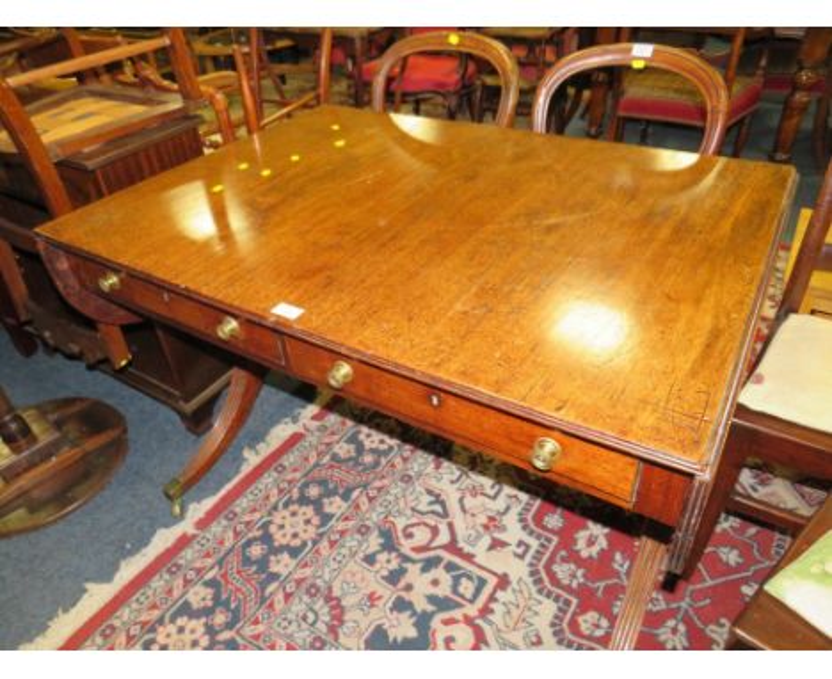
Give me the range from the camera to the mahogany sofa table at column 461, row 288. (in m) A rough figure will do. 1.1 m
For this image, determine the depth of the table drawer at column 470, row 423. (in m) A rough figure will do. 1.0 m
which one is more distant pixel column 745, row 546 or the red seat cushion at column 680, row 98 the red seat cushion at column 680, row 98
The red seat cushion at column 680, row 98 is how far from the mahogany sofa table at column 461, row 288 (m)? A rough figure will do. 1.7 m
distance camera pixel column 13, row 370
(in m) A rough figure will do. 2.0 m
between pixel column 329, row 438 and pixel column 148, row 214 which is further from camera pixel column 329, row 438
